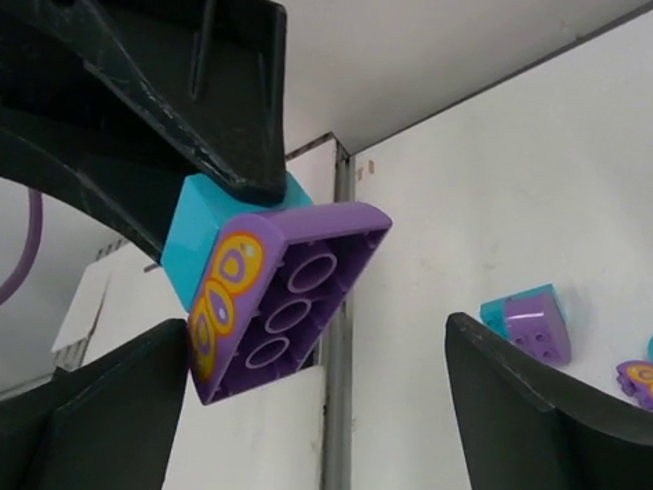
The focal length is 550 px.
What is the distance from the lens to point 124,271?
999 mm

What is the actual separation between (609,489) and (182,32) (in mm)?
166

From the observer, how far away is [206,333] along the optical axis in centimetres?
13.8

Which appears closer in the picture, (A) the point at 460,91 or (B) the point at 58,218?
(A) the point at 460,91

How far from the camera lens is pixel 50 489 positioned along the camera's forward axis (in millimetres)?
78

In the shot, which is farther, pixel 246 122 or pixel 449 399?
pixel 449 399

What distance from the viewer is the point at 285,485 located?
0.522m

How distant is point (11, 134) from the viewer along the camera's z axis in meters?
0.181

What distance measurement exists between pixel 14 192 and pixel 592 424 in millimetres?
1092

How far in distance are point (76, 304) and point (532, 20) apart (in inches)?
36.07

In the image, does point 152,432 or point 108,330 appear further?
point 108,330

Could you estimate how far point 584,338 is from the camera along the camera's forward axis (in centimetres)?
43.5

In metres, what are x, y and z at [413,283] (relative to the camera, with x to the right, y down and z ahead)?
(0.093, 0.041, 0.582)

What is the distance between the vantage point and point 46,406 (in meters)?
0.086

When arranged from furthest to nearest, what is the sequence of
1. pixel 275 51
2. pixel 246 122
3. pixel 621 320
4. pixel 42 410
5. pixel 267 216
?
1. pixel 621 320
2. pixel 275 51
3. pixel 246 122
4. pixel 267 216
5. pixel 42 410

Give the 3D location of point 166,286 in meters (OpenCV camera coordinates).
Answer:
(-0.254, 0.066, 0.870)

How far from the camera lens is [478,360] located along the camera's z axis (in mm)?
114

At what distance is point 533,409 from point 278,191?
0.080 m

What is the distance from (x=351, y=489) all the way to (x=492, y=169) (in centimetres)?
37.1

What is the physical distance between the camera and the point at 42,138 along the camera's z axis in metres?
0.181

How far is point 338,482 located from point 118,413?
433 mm

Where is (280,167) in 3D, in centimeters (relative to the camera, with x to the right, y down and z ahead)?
(-1.2, -2.0, 14.2)

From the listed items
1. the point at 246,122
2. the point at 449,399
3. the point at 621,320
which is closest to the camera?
the point at 246,122
